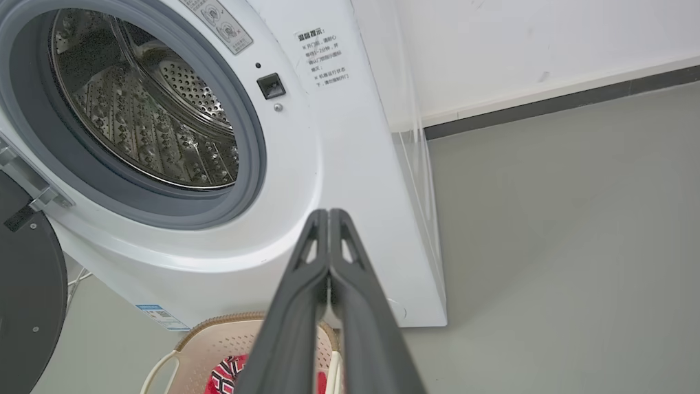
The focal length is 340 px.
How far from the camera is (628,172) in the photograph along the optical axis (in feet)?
2.327

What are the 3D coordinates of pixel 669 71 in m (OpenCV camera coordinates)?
(0.735, -0.290, 0.803)

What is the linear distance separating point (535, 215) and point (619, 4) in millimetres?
491

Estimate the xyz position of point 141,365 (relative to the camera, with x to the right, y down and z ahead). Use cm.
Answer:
(-47.8, 38.8, 72.7)

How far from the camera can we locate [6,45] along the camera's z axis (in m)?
0.319

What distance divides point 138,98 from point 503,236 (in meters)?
0.836

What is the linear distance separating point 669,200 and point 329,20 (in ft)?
2.352

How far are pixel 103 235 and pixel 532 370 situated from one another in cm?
70.5

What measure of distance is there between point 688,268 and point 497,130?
20.38 inches

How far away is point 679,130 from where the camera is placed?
29.07 inches

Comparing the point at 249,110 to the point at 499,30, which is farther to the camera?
the point at 499,30

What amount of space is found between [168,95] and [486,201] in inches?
31.05

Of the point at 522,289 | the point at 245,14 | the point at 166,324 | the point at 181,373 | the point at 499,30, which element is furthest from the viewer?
the point at 499,30

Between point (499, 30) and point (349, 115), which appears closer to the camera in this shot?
point (349, 115)

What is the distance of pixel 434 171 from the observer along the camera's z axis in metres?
0.912

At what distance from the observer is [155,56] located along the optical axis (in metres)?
0.719

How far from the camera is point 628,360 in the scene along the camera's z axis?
1.572ft

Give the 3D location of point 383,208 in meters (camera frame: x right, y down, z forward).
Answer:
(0.037, 0.012, 0.392)

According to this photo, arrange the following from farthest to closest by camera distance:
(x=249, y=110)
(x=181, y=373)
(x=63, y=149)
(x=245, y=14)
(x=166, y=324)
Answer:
(x=166, y=324) → (x=181, y=373) → (x=63, y=149) → (x=249, y=110) → (x=245, y=14)

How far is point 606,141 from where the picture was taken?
78.8 cm

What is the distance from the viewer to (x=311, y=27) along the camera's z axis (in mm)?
267

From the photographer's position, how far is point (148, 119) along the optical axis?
731 mm
